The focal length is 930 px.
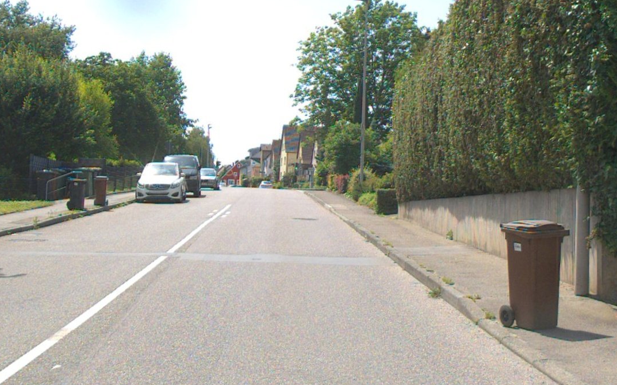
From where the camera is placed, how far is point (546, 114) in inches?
435

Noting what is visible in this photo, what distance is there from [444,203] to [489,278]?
7.92 meters

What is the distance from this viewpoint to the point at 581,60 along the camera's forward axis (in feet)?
32.6

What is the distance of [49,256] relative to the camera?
15086 mm

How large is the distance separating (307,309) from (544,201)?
414 centimetres

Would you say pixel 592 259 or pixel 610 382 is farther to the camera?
pixel 592 259

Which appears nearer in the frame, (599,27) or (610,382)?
(610,382)

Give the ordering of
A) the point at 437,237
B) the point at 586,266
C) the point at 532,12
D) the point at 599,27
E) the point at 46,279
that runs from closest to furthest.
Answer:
the point at 599,27 < the point at 586,266 < the point at 532,12 < the point at 46,279 < the point at 437,237

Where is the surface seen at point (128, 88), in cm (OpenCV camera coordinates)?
(-1421, -788, 7319)

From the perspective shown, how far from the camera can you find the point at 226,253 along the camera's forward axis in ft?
53.4

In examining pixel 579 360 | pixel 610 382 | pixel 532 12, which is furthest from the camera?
pixel 532 12

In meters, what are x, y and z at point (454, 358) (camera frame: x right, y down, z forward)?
(1.18, 1.28, 7.57)

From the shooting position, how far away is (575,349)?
7.70m

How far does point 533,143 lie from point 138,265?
6.01 metres

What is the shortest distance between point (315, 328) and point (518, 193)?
18.9 feet

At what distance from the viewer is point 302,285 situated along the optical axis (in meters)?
12.0

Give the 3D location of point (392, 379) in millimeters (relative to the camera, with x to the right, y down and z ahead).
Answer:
(605, 1286, 6735)

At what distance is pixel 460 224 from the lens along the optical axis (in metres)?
17.9

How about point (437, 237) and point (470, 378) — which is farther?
point (437, 237)

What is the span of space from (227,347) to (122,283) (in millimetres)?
4149

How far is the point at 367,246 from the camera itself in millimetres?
18045

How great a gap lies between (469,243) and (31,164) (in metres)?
25.1

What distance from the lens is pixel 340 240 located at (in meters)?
19.3
